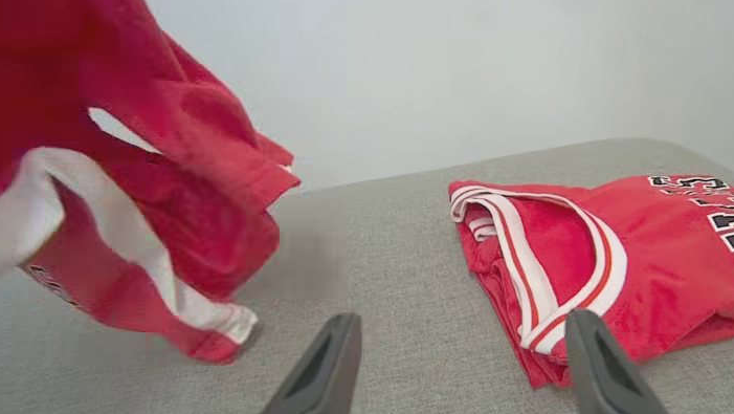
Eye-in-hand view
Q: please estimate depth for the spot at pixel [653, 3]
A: I'd say 23.6 inches.
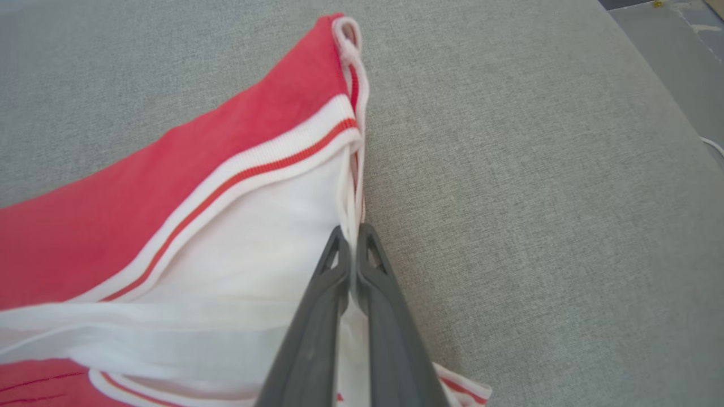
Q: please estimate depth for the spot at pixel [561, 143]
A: I'd say 6.1 inches.
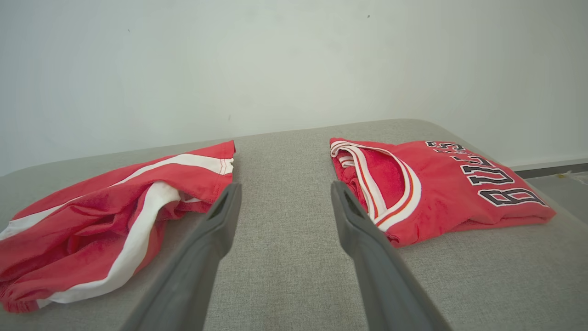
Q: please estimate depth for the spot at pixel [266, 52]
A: I'd say 21.5 inches.
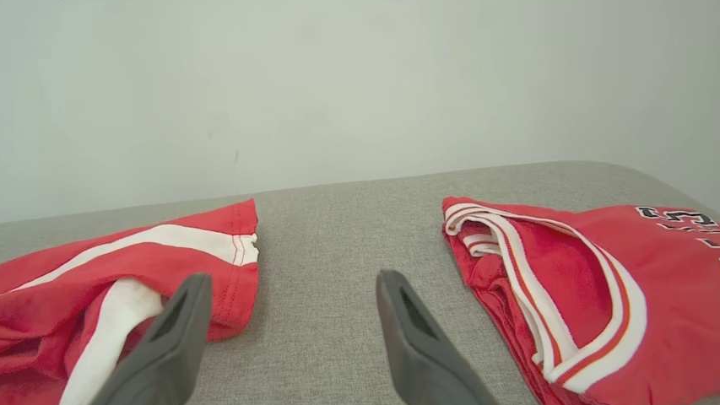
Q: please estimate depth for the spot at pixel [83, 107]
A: I'd say 23.0 inches.
